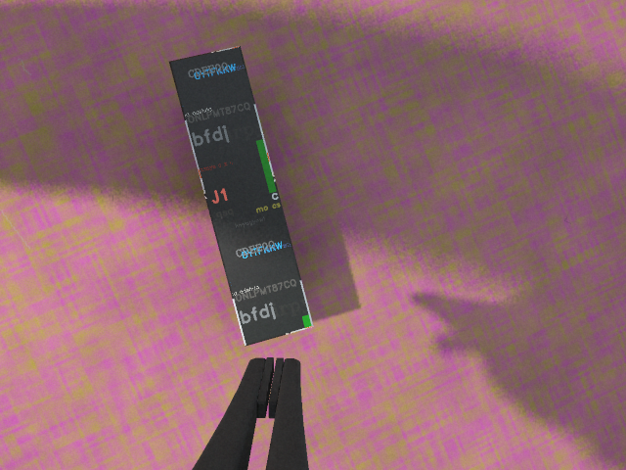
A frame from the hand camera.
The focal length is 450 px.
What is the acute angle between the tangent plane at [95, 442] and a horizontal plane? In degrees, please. 0 deg
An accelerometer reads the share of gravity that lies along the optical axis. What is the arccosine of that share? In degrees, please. 6 deg
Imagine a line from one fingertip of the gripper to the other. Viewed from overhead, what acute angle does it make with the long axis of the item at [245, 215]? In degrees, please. 74 deg
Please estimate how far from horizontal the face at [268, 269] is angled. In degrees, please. 0 deg
